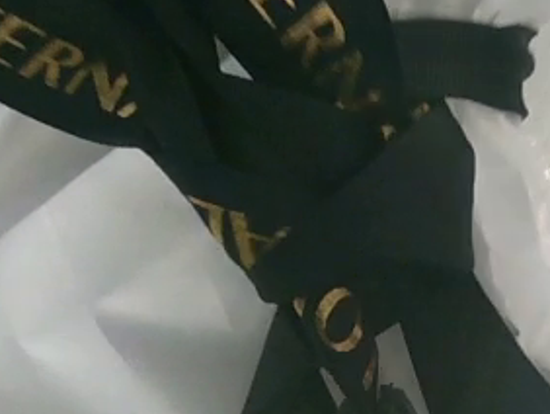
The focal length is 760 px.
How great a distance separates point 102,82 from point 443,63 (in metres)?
0.055

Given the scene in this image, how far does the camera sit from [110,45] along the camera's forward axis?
128mm

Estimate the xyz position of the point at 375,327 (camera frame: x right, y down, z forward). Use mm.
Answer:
(18, 22, 136)

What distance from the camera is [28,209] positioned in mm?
165

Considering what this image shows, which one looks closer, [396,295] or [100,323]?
[396,295]

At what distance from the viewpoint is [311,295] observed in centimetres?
13.1

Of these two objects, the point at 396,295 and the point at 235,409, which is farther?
the point at 235,409

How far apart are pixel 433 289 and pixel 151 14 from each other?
0.066m

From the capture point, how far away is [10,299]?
6.38 inches

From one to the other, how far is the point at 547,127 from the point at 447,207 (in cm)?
5.9

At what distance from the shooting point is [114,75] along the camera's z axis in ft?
0.420

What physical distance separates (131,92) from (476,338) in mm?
75

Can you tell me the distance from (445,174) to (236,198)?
3.5 centimetres

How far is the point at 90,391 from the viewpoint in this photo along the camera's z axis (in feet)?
0.525

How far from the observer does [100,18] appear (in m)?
0.129

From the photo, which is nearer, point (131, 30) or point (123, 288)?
point (131, 30)

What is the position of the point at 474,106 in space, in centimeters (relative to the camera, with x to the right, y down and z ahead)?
(3.5, -1.8, 13.4)

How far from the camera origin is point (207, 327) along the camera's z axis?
0.159 m

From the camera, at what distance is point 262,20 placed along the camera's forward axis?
0.410ft

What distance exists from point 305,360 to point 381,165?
1.60 inches

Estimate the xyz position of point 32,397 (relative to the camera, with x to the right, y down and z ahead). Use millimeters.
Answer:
(-50, 39, 160)
